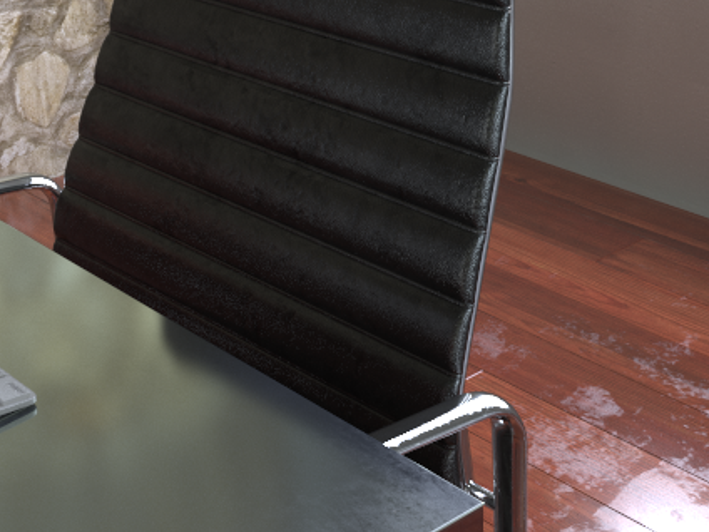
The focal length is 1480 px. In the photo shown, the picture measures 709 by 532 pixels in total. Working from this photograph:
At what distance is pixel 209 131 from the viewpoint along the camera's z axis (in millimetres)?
1235

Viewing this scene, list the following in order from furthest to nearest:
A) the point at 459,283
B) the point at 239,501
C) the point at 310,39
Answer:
the point at 310,39 > the point at 459,283 > the point at 239,501

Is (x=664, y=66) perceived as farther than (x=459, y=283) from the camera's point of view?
Yes

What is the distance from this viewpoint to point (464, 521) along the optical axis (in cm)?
79

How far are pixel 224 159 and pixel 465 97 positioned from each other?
0.25m

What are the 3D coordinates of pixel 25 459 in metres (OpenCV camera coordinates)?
(-0.18, 0.11, 0.83)

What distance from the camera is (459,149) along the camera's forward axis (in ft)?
3.47

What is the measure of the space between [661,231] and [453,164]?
185 centimetres

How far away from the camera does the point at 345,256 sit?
113cm

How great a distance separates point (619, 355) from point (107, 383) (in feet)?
5.32

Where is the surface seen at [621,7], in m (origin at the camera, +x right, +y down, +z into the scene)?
(0.53, -0.51, 2.95)

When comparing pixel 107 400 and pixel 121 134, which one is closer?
pixel 107 400

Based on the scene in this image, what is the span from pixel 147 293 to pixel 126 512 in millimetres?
524

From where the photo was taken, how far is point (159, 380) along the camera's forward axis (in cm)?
91

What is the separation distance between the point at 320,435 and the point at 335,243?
0.99 ft

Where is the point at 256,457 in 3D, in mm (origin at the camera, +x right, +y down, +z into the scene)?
(-54, 104, 832)

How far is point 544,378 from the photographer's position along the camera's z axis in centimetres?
236

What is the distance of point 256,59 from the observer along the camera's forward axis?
1.19 m

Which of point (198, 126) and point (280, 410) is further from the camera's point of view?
point (198, 126)

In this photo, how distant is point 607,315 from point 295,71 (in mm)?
1476

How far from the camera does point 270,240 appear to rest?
1.18 metres

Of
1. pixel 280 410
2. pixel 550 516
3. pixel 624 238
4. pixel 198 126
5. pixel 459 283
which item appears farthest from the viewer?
pixel 624 238

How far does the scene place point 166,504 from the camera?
0.79 metres
